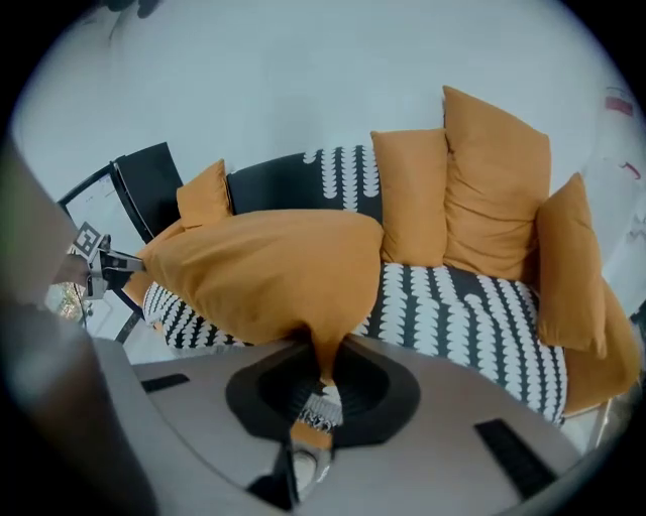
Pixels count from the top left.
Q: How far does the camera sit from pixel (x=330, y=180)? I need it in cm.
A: Maybe 45.2 cm.
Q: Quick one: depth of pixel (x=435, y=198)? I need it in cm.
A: Depth: 29.7 cm.
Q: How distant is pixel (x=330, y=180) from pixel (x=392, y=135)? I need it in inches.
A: My estimate is 8.7 in.
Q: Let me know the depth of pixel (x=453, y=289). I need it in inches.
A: Close to 11.1 in.
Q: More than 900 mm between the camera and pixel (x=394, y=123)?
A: No
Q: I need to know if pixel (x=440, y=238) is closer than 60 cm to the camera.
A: Yes
